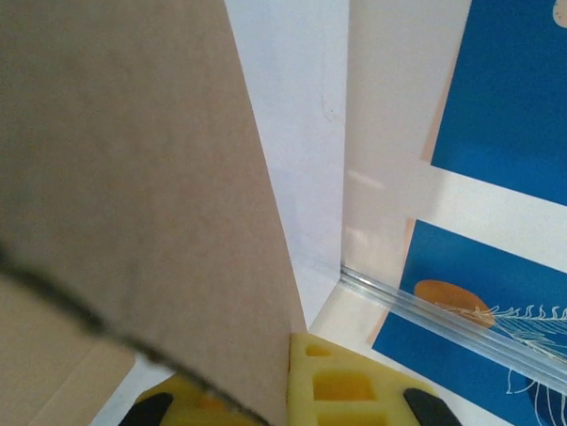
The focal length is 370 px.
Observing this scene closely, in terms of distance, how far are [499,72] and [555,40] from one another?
55 mm

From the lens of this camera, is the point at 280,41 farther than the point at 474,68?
No

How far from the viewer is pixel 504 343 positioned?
2.397 feet

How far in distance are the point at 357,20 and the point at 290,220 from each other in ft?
0.855

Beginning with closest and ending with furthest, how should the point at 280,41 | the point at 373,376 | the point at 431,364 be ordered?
the point at 373,376 < the point at 280,41 < the point at 431,364

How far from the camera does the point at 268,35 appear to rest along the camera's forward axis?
31.5 centimetres

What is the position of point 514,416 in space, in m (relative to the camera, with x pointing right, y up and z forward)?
(0.428, -0.376, 0.678)

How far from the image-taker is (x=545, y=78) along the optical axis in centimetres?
38.0

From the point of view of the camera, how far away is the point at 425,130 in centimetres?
50.1

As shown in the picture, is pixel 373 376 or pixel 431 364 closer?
pixel 373 376

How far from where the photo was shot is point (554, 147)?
423 millimetres

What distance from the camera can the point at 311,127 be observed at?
1.476 feet

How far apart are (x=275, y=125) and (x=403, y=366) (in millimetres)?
609

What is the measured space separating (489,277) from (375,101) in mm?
374

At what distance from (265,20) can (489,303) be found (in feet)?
2.100

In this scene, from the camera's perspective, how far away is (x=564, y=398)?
0.686m

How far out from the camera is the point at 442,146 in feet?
1.655

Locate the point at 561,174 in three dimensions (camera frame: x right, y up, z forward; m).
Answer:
(0.335, 0.046, 0.441)

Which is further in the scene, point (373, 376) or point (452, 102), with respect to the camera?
point (452, 102)

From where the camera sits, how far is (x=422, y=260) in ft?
2.311

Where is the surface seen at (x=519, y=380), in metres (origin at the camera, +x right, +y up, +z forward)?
(0.459, -0.326, 0.712)

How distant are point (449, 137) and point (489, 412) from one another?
0.539 metres

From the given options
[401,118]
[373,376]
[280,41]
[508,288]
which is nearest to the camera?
[373,376]
